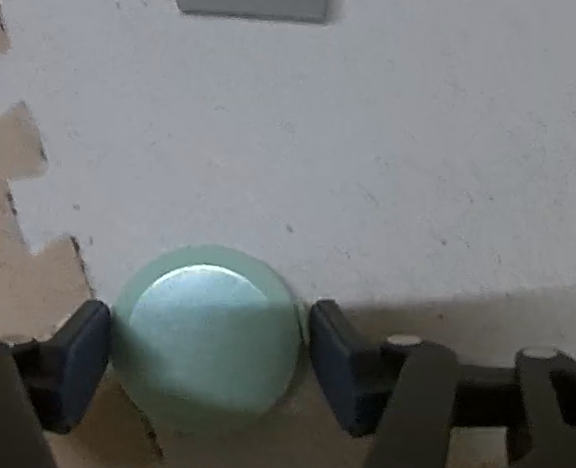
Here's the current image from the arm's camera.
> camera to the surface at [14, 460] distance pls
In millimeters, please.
approx. 62 millimeters
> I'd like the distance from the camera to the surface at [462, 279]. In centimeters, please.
approx. 17 centimeters
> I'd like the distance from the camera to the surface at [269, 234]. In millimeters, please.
approx. 176 millimeters
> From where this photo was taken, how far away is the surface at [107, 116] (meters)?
approx. 0.18 meters
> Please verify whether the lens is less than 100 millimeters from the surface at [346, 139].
no
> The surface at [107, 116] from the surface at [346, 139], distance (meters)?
approx. 0.07 meters
